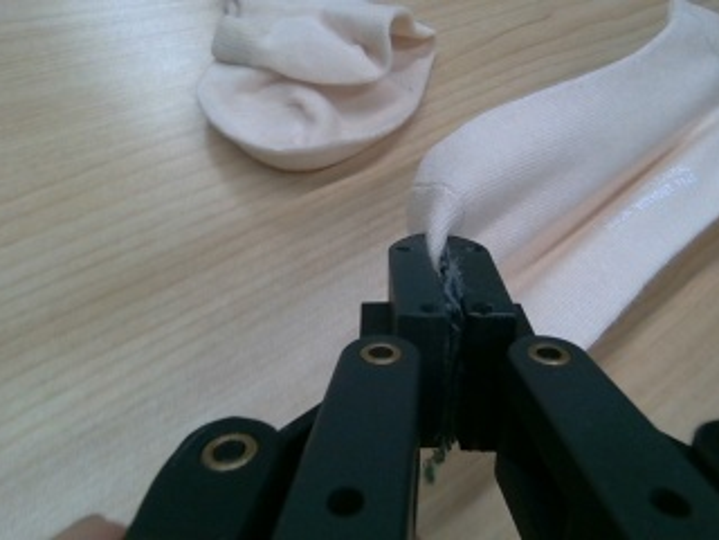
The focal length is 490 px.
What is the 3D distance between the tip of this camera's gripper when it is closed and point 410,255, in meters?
0.019

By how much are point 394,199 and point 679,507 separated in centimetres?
13.6

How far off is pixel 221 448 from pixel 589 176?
12.6cm

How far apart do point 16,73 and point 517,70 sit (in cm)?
20.4

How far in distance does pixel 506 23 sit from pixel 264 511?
0.257 metres

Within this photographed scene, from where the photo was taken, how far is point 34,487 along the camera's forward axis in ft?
0.375

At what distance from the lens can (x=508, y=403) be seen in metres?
0.074

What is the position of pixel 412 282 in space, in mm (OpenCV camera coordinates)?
(10, 2, 89)

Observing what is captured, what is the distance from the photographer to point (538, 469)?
0.066 meters

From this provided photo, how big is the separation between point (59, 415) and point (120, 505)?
28 mm

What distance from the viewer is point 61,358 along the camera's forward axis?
0.130m

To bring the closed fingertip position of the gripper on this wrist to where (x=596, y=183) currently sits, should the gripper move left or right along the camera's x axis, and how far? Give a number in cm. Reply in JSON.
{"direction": "right", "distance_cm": 5.6}

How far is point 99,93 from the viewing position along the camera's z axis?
0.604 feet

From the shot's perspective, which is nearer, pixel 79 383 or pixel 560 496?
pixel 560 496

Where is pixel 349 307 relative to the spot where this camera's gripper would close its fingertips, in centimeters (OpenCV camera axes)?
(-1.9, 0.4, 3.4)

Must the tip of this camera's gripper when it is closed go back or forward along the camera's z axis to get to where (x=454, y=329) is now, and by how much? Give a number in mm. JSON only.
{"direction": "back", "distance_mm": 30}

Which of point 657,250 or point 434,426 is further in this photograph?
point 657,250

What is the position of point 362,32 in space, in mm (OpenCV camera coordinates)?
(1, -89, 183)

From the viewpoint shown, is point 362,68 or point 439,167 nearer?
point 439,167

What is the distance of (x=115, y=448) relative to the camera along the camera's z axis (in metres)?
0.120

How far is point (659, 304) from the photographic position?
160 millimetres

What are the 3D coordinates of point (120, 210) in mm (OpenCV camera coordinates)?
(-75, -19, 157)

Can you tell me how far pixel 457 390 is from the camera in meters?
0.083

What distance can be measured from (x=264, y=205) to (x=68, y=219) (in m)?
0.059

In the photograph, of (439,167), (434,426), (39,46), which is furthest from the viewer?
(39,46)

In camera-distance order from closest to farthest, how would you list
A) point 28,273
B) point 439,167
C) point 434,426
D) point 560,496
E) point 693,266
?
1. point 560,496
2. point 434,426
3. point 439,167
4. point 28,273
5. point 693,266

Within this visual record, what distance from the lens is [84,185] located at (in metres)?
0.161
